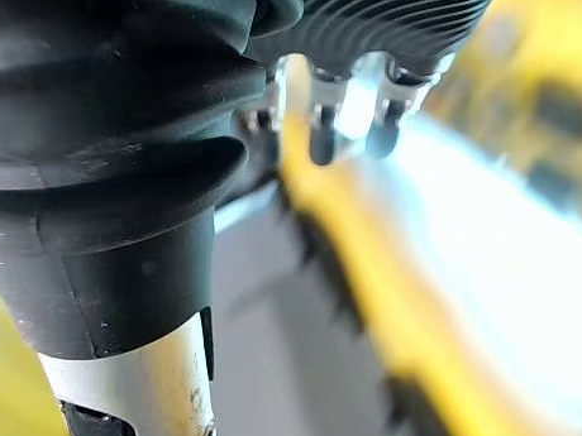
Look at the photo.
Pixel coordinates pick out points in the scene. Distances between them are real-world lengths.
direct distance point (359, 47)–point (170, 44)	6 centimetres
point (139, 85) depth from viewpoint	5 centimetres
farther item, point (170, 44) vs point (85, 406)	point (85, 406)
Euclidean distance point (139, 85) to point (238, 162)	2 centimetres
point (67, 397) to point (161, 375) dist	2 centimetres
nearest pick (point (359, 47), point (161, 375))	point (161, 375)
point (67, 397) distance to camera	8 centimetres
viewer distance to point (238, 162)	7 centimetres
